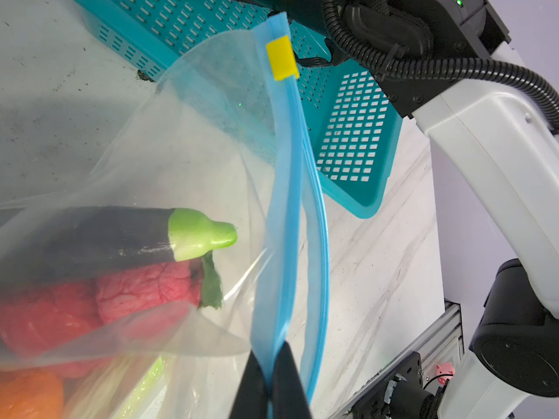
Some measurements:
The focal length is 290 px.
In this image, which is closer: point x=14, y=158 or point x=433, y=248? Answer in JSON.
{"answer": "point x=14, y=158"}
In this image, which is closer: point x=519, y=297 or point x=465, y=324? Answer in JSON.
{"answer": "point x=519, y=297"}
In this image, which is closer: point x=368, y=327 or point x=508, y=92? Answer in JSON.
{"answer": "point x=508, y=92"}
